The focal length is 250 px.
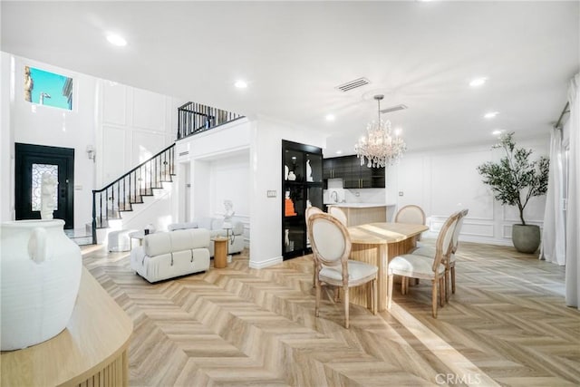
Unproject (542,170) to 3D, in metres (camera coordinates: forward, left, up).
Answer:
(5.49, -5.49, 0.49)

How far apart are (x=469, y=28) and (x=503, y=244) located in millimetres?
6014

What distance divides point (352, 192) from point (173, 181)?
221 inches

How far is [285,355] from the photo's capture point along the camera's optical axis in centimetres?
198

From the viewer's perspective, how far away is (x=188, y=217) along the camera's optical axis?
7375 millimetres

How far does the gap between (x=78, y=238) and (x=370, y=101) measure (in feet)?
23.6

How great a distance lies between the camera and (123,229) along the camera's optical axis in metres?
6.21

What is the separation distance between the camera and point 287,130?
4.91m

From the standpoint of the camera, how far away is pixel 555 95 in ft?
11.2

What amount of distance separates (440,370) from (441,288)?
4.08 feet

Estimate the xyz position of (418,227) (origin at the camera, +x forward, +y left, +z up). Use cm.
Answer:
(355, -180, -48)

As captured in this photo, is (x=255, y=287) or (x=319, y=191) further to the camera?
(x=319, y=191)

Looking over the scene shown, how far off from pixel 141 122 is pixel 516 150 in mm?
10399

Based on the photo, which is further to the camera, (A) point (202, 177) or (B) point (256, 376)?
(A) point (202, 177)

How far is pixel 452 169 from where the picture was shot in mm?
6746

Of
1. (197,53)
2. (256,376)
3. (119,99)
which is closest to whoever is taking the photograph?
(256,376)

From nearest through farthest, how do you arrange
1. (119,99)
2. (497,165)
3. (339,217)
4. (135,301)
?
(135,301), (339,217), (497,165), (119,99)

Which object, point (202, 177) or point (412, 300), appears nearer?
point (412, 300)

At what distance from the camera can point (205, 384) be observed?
1.67 metres

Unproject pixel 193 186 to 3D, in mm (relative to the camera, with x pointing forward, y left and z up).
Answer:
(6648, 2542, 191)

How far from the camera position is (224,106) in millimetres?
3826

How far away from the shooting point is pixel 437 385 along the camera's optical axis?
5.47ft

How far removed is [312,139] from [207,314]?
13.0 feet
